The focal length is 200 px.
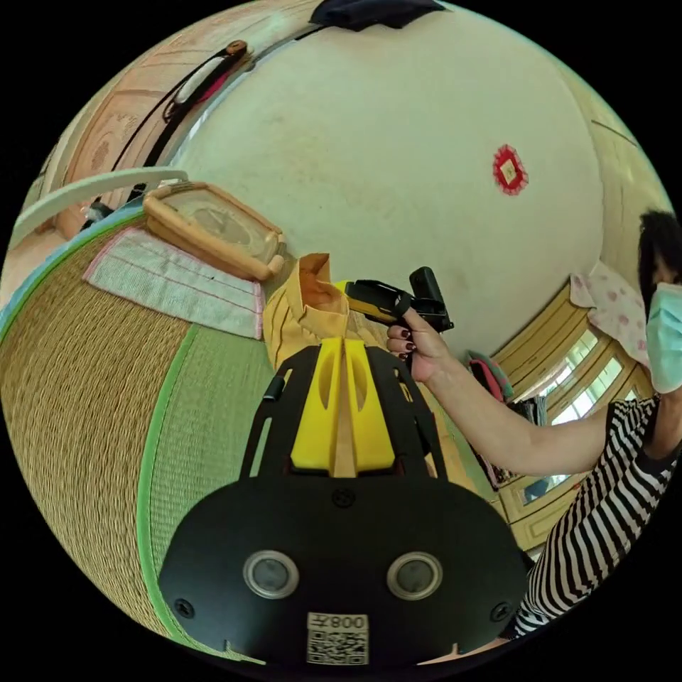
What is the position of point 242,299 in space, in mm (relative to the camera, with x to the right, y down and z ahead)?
(-227, -106, 409)

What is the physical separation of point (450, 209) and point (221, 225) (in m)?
0.951

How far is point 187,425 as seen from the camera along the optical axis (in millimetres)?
209

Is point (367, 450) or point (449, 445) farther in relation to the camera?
point (449, 445)

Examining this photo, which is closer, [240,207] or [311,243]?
[240,207]

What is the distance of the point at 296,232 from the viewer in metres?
0.748

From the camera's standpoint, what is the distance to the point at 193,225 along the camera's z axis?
1.051 ft

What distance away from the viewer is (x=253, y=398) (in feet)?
1.029

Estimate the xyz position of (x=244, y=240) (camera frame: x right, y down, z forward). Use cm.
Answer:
(-31.5, -33.7, 53.4)

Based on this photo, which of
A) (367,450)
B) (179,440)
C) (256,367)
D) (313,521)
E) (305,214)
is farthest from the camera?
(305,214)

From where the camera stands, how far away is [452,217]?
2.454 feet

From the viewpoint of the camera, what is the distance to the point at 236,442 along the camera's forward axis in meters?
0.246

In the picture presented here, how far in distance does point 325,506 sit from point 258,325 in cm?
40.7

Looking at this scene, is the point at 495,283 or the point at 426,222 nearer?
the point at 426,222

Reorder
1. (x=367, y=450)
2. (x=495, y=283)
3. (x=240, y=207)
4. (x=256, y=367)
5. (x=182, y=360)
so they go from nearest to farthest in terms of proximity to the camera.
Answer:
(x=367, y=450) → (x=182, y=360) → (x=256, y=367) → (x=240, y=207) → (x=495, y=283)

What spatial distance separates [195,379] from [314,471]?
29.2 centimetres

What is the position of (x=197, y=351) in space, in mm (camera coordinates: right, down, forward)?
(-245, 8, 281)

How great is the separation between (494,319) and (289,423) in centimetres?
186.6

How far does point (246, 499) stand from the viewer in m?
0.044

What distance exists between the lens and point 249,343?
377 millimetres

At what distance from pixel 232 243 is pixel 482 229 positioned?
3.776ft

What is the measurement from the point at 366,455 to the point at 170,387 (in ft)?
0.982

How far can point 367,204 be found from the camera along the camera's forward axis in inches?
27.42
